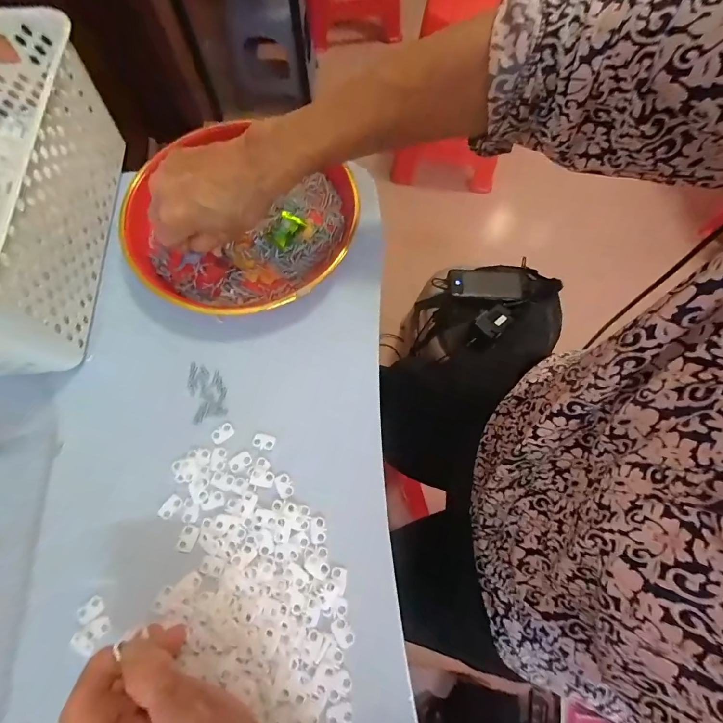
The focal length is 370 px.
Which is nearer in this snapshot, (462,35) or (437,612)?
(462,35)

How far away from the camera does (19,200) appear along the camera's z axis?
263 mm

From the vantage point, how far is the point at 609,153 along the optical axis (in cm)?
26.0

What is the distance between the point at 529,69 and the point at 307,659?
0.408 metres

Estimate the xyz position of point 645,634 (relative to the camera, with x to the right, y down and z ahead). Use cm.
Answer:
(15.0, 14.4, 19.5)

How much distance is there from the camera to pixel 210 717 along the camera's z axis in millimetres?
188

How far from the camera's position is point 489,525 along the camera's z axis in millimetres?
352

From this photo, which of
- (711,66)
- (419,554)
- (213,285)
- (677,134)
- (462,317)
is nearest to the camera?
(711,66)

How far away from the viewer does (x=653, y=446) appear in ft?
0.688

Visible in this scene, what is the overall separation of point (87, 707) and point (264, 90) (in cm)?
192.8

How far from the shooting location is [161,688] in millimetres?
195

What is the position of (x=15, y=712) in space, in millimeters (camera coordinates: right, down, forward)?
(-228, 231, 243)

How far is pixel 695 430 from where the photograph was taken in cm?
18.8

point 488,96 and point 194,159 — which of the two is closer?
point 488,96

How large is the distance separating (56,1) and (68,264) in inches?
68.08

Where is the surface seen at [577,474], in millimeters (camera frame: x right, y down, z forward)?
(173, 90, 295)

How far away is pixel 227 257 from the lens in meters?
0.361

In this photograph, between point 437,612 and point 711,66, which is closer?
point 711,66

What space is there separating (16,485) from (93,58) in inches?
74.05

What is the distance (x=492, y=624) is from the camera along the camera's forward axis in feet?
1.257

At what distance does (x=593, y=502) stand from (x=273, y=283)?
0.313 m

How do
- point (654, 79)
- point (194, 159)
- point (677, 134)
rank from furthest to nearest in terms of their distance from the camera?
point (194, 159) → point (677, 134) → point (654, 79)

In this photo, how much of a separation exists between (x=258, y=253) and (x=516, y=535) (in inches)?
14.35
